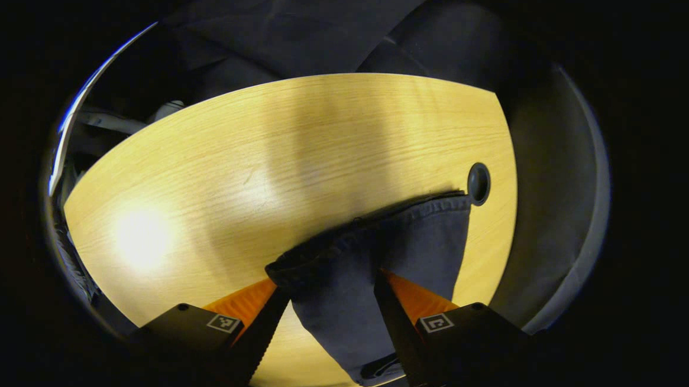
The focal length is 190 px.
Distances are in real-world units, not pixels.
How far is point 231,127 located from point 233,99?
0.025 metres

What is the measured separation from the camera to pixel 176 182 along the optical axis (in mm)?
99

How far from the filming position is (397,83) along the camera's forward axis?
14.5 centimetres

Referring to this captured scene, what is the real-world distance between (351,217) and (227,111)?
0.132 meters

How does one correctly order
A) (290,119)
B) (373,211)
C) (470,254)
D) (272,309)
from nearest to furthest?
1. (272,309)
2. (290,119)
3. (373,211)
4. (470,254)

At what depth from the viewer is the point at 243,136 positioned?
11.2 cm

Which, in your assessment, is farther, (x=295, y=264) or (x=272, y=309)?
(x=295, y=264)

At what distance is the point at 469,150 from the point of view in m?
0.200

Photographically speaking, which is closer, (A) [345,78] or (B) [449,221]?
(A) [345,78]

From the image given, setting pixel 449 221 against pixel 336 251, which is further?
pixel 449 221

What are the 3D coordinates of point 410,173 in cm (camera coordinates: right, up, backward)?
(6.0, 2.1, -16.5)

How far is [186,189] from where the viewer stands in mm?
103

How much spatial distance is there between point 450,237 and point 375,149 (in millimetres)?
134

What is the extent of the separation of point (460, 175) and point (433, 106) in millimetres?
96

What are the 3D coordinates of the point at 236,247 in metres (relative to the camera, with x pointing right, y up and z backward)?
(-0.082, -0.046, -0.123)

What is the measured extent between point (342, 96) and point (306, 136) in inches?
1.91

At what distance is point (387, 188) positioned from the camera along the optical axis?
15.8 cm

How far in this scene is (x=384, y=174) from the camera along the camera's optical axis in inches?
6.10

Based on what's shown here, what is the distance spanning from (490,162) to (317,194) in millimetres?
266

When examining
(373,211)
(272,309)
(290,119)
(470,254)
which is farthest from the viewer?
(470,254)

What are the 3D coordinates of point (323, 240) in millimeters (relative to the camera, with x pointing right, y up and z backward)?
(-16, -41, -139)

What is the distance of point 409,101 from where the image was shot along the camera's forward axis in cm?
15.4

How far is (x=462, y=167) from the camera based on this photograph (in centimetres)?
19.6
